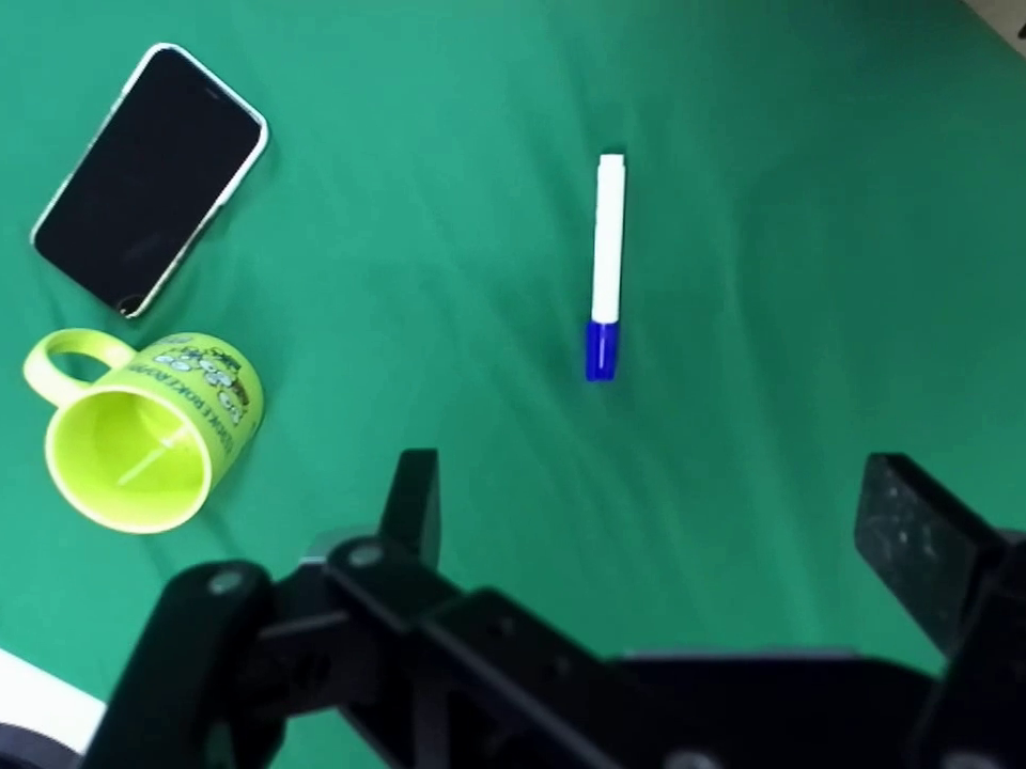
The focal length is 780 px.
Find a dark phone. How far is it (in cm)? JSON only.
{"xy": [152, 182], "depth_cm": 44.4}
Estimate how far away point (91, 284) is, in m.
0.467
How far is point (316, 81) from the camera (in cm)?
42.9
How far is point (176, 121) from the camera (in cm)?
43.3
